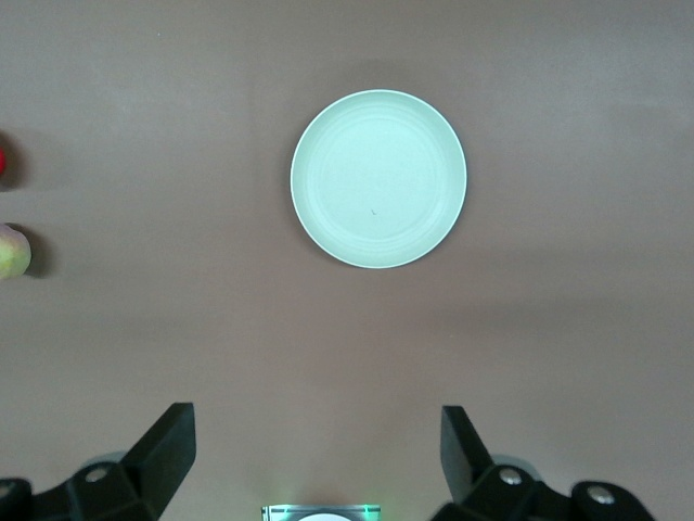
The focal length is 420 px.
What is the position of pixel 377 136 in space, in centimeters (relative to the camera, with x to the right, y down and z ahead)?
(3.6, -16.3, 54.3)

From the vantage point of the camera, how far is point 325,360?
62.4 cm

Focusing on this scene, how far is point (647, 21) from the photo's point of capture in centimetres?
51.7

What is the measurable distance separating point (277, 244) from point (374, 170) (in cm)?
16.7

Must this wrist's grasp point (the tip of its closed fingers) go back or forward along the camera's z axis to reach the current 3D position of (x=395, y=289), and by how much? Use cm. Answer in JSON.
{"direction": "forward", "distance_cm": 43.4}

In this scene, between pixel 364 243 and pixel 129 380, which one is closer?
pixel 364 243

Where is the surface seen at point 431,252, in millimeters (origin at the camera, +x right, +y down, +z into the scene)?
(113, -14, 585)

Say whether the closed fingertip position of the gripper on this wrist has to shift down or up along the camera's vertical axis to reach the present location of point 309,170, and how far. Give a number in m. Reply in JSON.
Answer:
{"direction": "up", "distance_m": 0.179}

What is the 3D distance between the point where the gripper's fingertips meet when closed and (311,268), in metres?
0.43

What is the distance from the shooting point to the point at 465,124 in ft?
1.79

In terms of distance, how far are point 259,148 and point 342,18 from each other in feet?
0.62

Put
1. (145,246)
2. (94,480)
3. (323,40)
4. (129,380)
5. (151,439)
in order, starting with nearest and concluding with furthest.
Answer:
(94,480) → (151,439) → (323,40) → (145,246) → (129,380)

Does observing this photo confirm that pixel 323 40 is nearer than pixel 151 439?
No

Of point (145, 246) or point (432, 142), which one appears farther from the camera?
point (145, 246)

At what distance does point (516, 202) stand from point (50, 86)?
627mm

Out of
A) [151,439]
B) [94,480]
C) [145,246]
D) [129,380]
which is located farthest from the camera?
[129,380]

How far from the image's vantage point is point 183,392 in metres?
0.64

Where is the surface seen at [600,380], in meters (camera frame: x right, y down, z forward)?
(0.382, 0.180, 0.634)

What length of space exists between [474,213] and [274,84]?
1.026ft

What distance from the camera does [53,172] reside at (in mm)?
556

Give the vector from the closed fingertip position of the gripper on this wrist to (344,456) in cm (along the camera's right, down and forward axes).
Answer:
(0.2, 24.8, 50.0)

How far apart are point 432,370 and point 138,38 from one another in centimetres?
59.7

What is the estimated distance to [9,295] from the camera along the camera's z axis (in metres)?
0.60

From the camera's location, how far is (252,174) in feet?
1.83

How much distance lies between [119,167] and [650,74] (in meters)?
0.70

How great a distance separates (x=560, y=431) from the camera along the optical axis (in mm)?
655

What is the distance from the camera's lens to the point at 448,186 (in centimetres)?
55.4
